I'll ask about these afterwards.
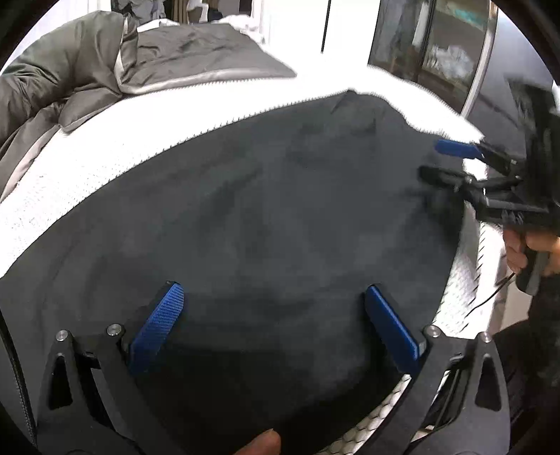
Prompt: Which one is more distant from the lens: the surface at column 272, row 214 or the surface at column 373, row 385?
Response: the surface at column 272, row 214

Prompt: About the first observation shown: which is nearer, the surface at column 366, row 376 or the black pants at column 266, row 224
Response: the surface at column 366, row 376

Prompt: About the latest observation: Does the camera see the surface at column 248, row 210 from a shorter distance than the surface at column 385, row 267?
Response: no

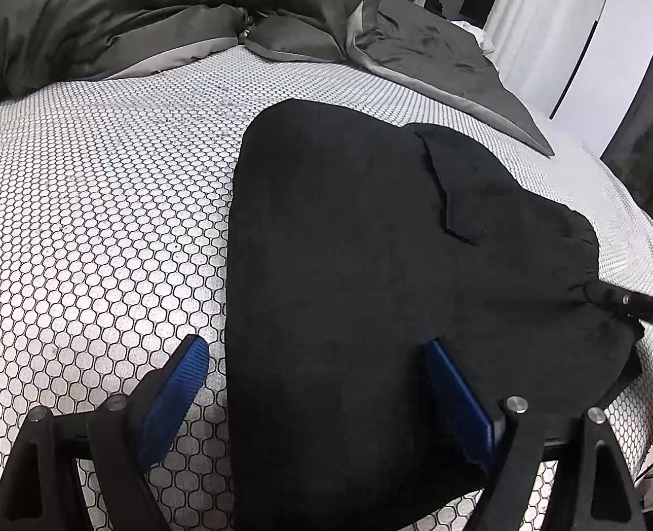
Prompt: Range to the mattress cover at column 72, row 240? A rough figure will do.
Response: about 0.15 m

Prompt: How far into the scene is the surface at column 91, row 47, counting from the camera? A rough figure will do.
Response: about 0.29 m

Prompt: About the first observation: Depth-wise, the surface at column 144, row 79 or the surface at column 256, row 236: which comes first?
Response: the surface at column 256, row 236

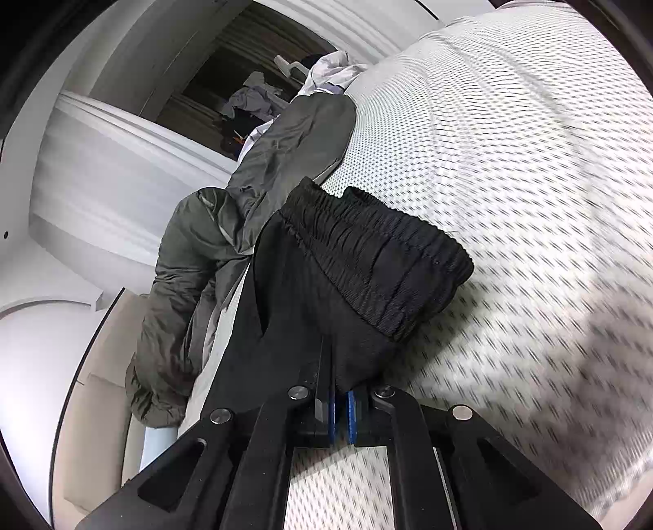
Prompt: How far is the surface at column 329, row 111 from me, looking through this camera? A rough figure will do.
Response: about 0.62 m

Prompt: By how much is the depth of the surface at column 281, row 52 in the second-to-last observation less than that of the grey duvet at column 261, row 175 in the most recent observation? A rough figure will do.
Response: 0.30 m

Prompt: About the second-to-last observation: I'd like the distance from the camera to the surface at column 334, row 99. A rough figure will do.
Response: about 0.42 m

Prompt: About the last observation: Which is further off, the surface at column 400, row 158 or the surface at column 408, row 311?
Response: the surface at column 400, row 158

